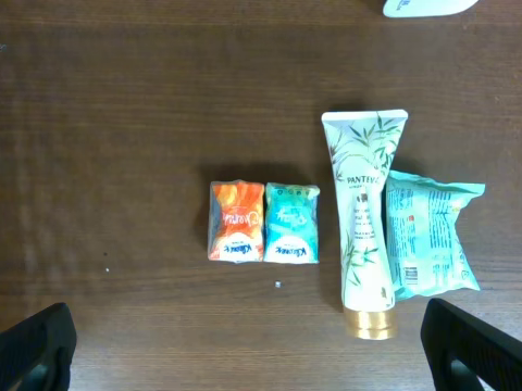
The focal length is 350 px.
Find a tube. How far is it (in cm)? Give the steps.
Location: (362, 131)
Edge pixels: (364, 112), (372, 339)
Span in the image = √((372 − 364)² + (339 − 112)²) = 227 px
Physical span ≈ 20.8 cm
Distance = focal length × physical span / span in the image = 350 × 20.8 / 227 = 32.1 cm
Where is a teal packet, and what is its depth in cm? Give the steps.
Location: (291, 199)
Edge pixels: (291, 263), (292, 185)
Span in the image = √((292 − 291)² + (263 − 185)²) = 78 px
Physical span ≈ 7.3 cm
Distance = focal length × physical span / span in the image = 350 × 7.3 / 78 = 32.8 cm
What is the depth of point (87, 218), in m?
0.35
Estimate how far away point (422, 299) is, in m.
0.37
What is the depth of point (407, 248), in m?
0.34
